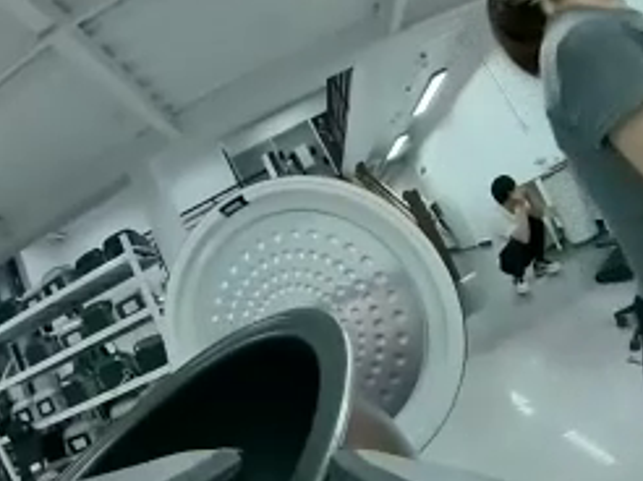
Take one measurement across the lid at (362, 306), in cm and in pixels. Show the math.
True span ≈ 25.7 cm
Opposite edges: (182, 246), (467, 342)
Span in pixels = √((467 - 182)² + (342 - 246)²) = 301 px
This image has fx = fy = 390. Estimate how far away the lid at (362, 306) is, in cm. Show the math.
Depth = focal length · true span / span in pixels = 390 · 25.7 / 301 = 33.3 cm
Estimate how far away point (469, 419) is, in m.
2.032
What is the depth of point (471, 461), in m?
1.669
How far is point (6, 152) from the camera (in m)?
2.478
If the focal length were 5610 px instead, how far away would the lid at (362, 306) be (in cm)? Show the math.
Depth = focal length · true span / span in pixels = 5610 · 25.7 / 301 = 479.0 cm
